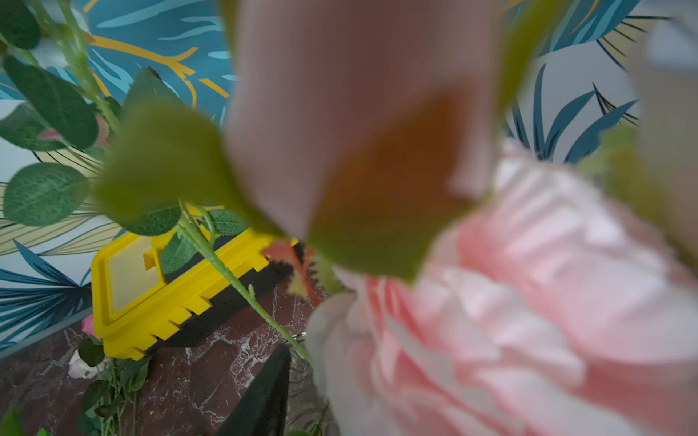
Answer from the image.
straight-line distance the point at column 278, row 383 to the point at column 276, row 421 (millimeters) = 11
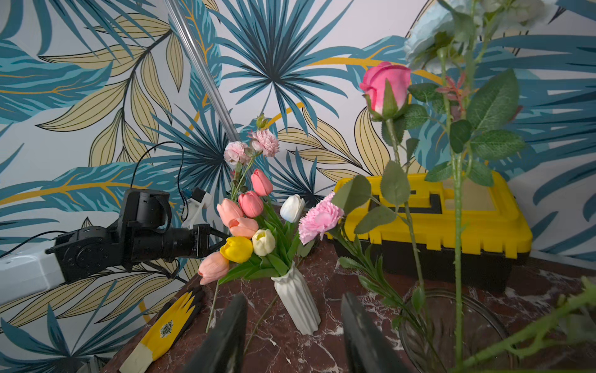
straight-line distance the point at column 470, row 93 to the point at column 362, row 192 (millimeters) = 145
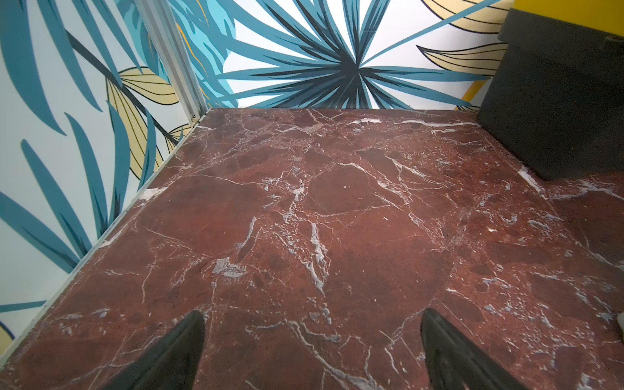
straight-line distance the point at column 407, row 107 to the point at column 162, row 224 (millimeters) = 431
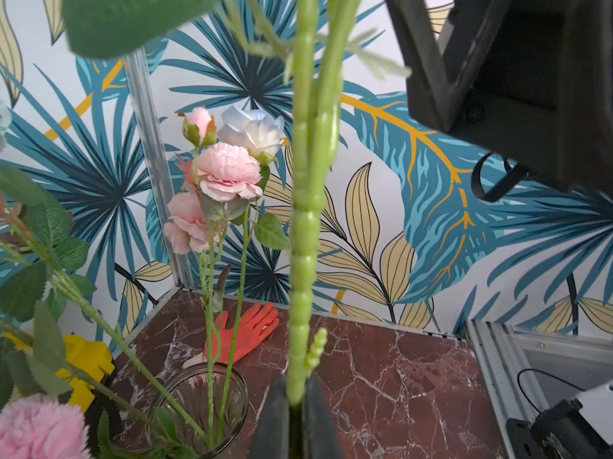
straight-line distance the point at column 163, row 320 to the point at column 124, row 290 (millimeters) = 109
